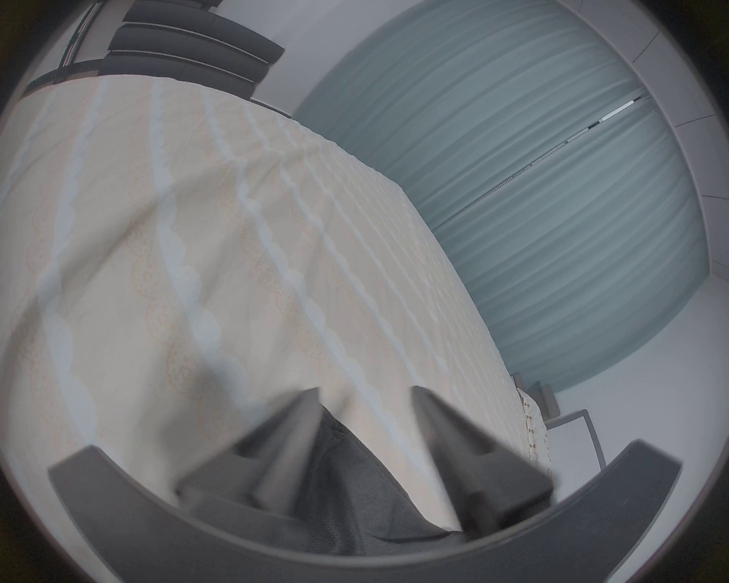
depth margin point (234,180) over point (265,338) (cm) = 3.3
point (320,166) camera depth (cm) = 29.6
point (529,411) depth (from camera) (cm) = 84.5
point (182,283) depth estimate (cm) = 8.1
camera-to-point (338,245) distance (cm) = 21.7
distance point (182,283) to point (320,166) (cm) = 29.9
